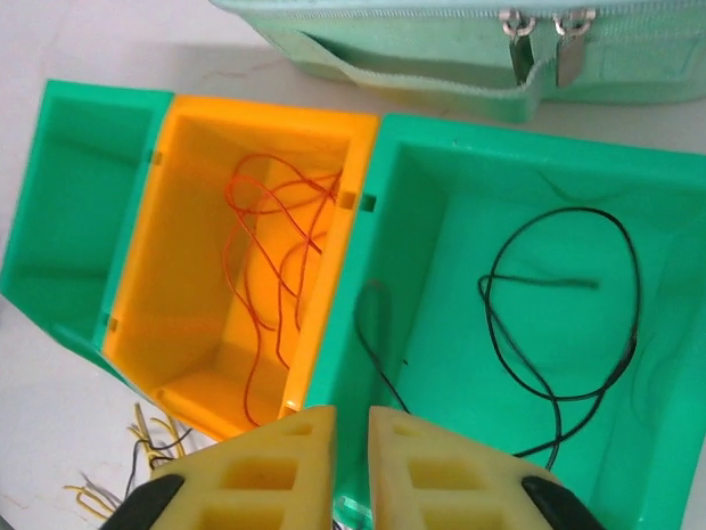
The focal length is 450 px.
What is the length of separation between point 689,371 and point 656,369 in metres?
0.028

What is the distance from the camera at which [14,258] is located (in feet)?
0.925

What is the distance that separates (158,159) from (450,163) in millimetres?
146

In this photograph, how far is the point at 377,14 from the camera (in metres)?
0.173

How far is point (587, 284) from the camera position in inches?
7.92

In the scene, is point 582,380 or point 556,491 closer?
point 556,491

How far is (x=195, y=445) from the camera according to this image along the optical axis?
29.9cm

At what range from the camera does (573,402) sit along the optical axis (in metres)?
0.199

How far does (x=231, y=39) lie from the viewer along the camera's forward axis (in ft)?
1.044

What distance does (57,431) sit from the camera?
14.49 inches

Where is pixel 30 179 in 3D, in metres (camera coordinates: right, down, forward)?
(-0.206, -0.054, 0.280)

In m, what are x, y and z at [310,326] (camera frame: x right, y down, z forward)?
(-0.017, 0.024, 0.177)

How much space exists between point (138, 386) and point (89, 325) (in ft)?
0.324

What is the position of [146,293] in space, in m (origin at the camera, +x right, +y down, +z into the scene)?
(-0.109, 0.015, 0.232)

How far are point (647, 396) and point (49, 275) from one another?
0.346 meters

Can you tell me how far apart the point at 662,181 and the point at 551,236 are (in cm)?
7.8

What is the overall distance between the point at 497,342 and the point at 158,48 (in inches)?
13.26

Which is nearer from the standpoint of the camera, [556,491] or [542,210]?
[556,491]

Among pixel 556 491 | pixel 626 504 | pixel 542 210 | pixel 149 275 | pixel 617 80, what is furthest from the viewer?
pixel 149 275

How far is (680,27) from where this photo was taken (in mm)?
141

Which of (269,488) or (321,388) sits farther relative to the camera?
(321,388)

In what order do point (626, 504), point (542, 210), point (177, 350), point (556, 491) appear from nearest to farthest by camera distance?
point (556, 491) < point (626, 504) < point (542, 210) < point (177, 350)

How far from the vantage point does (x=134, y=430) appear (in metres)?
0.327
